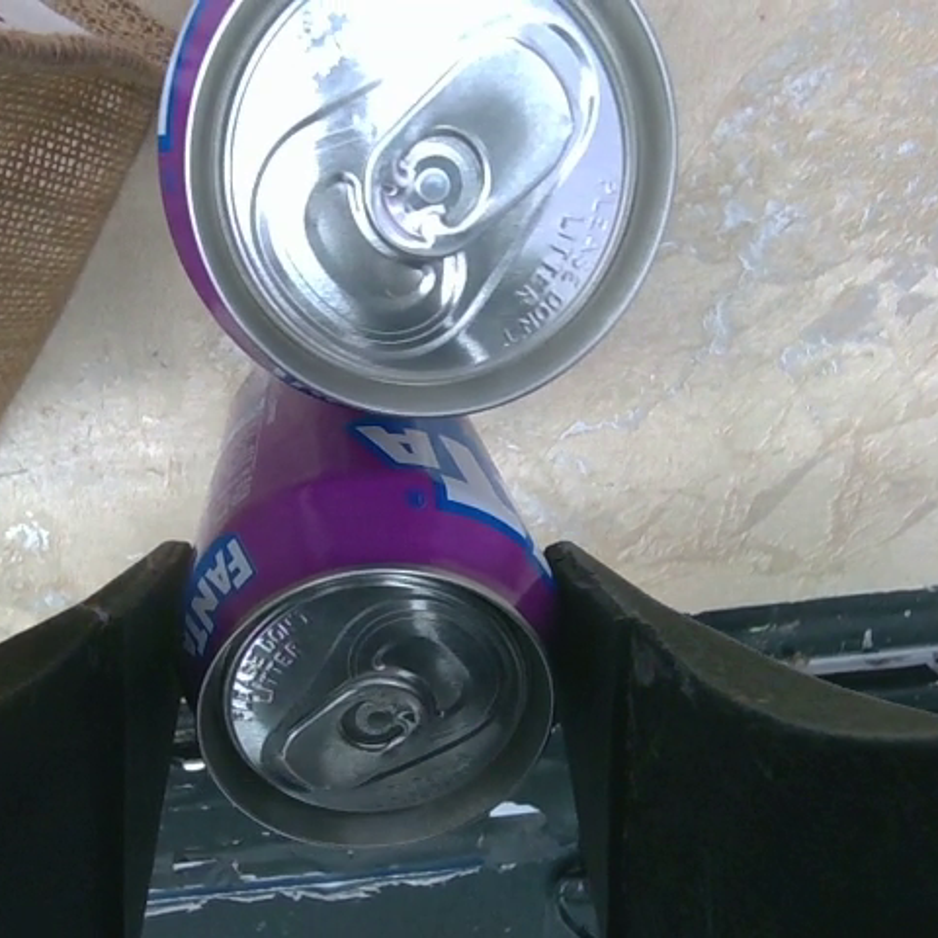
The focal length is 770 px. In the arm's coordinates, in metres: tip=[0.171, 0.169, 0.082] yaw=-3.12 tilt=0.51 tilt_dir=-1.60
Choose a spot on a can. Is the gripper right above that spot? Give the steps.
Can: at (372, 596)
Going straight down, the gripper lands at: (372, 560)
Error right in the image ≈ -0.002 m
Error up in the image ≈ 0.016 m (measured parallel to the ground, though from here the point appears below the landing spot)
Image right, in the arm's axes = (cos(yaw), sin(yaw)) = (cos(-3.12), sin(-3.12)) = (-1.000, -0.022)
Image up, in the arm's axes = (-sin(yaw), cos(yaw)) = (0.022, -1.000)
Move = error right · image right + error up · image up = -0.002 · (-1.000, -0.022) + 0.016 · (0.022, -1.000) = (0.002, -0.016) m
Target = tip + move = (0.171, 0.169) + (0.002, -0.016) = (0.173, 0.153) m
Distance to move = √(0.002² + (-0.016)²) = 0.016 m
Lined up (within 0.02 m)? 0.016 < 0.02, so yes
